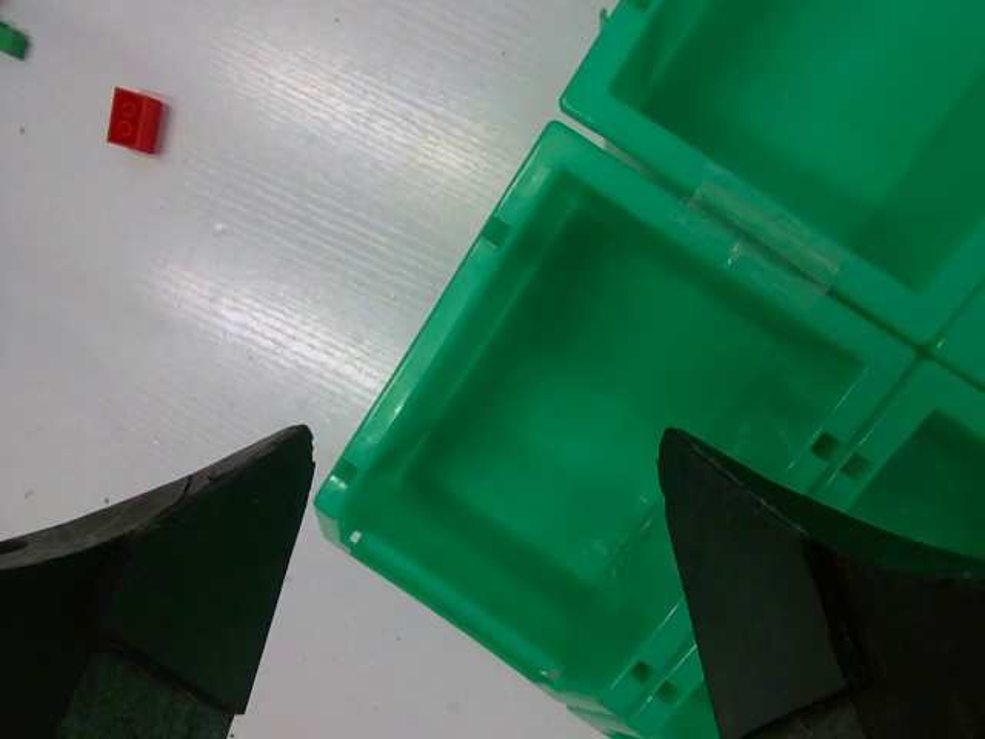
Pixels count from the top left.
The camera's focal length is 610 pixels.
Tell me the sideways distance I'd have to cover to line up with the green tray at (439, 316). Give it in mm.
15 millimetres to the left
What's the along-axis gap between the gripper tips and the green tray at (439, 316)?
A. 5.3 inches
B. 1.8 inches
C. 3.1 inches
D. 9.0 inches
B
